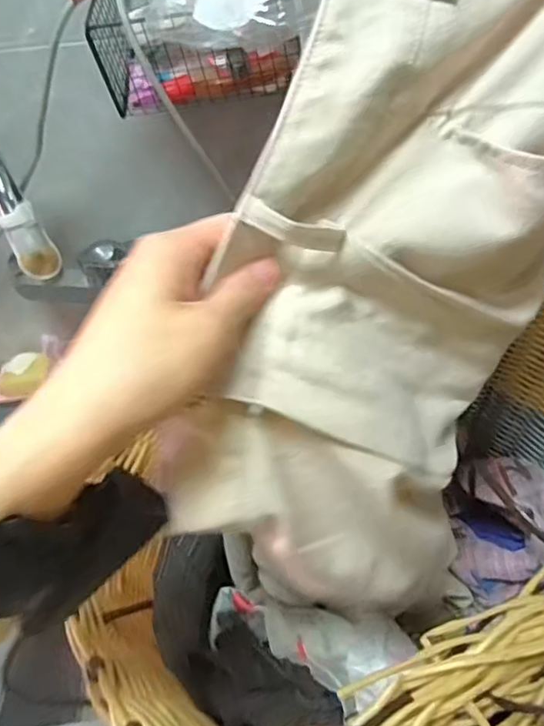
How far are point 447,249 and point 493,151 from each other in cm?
5.2

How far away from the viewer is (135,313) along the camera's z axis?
23.0cm

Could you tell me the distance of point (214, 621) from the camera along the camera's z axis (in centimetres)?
59.8

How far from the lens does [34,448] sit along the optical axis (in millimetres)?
218

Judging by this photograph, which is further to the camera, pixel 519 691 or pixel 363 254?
pixel 519 691

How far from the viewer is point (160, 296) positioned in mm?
235

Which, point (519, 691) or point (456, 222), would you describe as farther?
point (519, 691)

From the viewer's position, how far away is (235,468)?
29.3cm

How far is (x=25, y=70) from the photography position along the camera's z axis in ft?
2.067

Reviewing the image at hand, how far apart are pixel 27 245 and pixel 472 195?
1.415 ft

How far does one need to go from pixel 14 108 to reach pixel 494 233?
1.986 feet

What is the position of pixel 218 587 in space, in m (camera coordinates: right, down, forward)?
(-0.048, 0.216, 0.608)

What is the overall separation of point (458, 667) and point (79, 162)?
68.3 cm

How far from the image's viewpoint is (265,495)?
29.9cm

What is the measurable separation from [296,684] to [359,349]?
290 mm

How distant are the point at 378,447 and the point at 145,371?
0.446 feet

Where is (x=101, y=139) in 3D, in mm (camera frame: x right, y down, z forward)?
(-211, -284, 727)

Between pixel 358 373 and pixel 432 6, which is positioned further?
pixel 358 373

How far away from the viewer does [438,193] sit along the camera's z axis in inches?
10.36

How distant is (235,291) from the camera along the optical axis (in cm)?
26.2

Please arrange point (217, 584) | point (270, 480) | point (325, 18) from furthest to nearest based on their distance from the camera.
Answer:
point (217, 584) → point (270, 480) → point (325, 18)

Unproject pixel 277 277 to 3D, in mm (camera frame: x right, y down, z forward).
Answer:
(4, -43, 283)

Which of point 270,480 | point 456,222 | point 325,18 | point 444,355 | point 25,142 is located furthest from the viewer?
point 25,142
